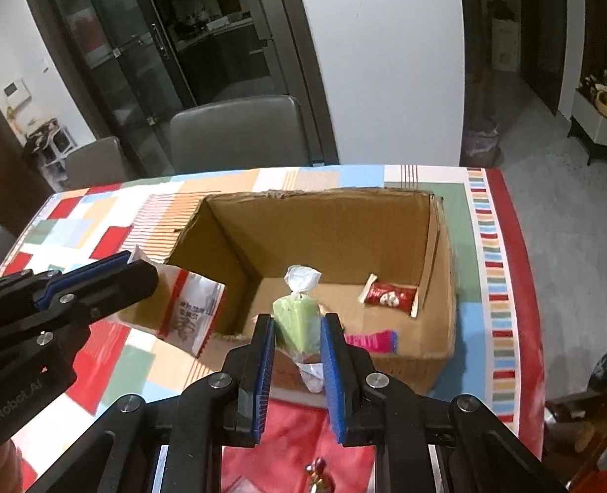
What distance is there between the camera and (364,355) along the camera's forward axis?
9.6 cm

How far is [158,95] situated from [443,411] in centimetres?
187.8

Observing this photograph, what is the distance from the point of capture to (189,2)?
2623mm

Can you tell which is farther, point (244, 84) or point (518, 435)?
point (244, 84)

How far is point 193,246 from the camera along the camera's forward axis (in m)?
0.294

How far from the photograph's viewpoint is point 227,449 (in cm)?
27.4

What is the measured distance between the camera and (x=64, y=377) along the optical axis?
7.1 centimetres

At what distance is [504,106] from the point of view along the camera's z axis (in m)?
1.859

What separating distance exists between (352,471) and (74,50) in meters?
2.285

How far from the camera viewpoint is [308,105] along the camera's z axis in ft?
4.335

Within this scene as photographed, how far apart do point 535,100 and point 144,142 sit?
3186 mm

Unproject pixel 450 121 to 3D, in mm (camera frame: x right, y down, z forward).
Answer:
(643, -540, 1134)

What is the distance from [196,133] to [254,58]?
2.847m

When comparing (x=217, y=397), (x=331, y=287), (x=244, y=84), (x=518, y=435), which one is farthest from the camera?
(x=244, y=84)

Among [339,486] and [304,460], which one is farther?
[304,460]

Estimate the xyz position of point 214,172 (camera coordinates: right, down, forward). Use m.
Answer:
(-0.192, -0.161, 0.628)

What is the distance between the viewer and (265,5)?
3.493ft

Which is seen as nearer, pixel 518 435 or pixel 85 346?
pixel 518 435

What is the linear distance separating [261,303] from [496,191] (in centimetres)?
40.4

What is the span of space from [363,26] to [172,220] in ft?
3.222

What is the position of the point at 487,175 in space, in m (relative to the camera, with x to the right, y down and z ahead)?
(0.317, -0.120, 0.443)

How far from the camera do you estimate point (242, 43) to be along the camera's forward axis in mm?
2736

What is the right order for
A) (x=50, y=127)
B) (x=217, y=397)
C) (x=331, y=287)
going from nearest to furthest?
(x=217, y=397) < (x=331, y=287) < (x=50, y=127)
